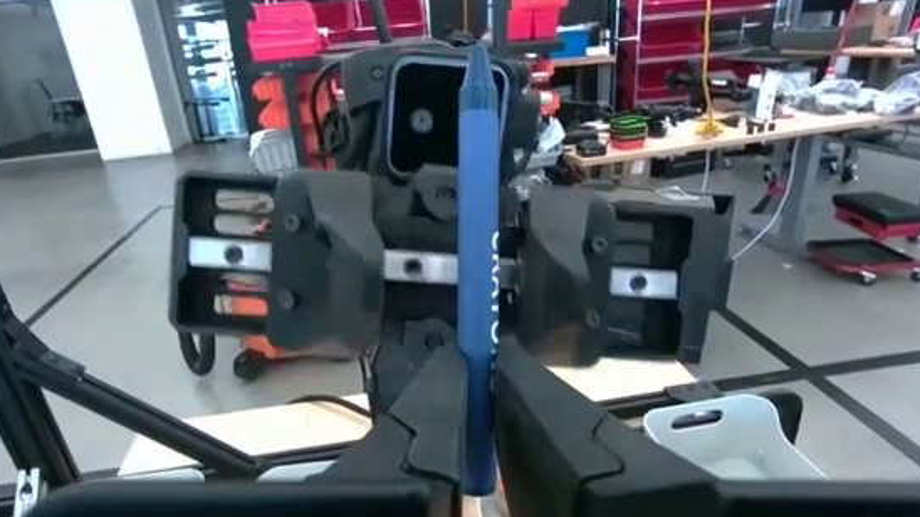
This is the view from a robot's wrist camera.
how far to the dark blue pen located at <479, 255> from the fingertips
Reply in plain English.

0.025 m, roughly.

